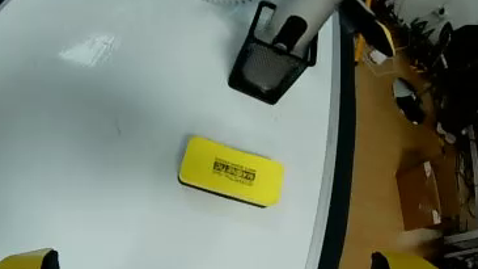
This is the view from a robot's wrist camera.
How far should the jaws open to grab the yellow eraser at pixel [221, 169] (cm)? No need to be exact. Answer: 5 centimeters
Tell me the actual length of the yellow eraser at pixel [221, 169]. In cm, please. No need to be exact. Answer: 11 centimeters
